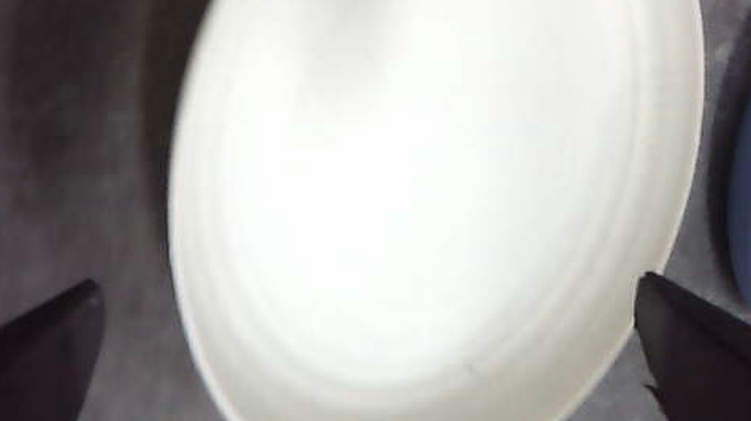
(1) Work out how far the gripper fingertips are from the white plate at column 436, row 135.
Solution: 4 inches.
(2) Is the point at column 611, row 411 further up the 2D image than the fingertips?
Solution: No.
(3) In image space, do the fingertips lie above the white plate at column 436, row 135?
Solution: No.
